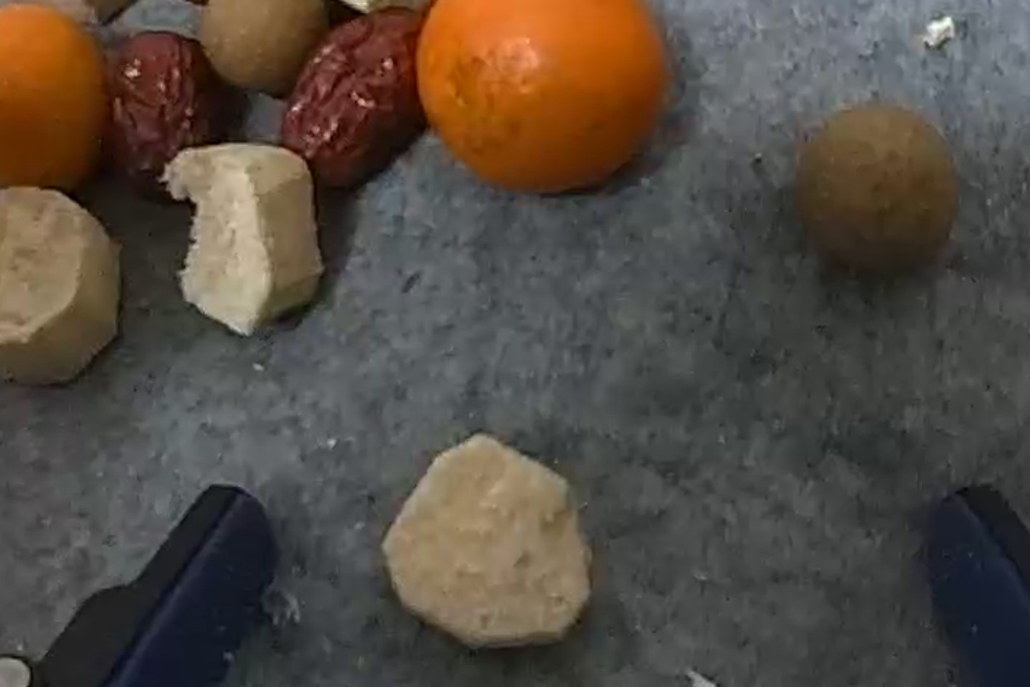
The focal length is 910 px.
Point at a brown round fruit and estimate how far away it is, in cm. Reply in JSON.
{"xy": [878, 174], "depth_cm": 10.2}
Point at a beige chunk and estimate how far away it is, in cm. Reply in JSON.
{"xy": [488, 557], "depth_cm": 9.0}
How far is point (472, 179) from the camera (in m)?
0.12
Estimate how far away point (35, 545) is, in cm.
9.6
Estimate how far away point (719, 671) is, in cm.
9.2
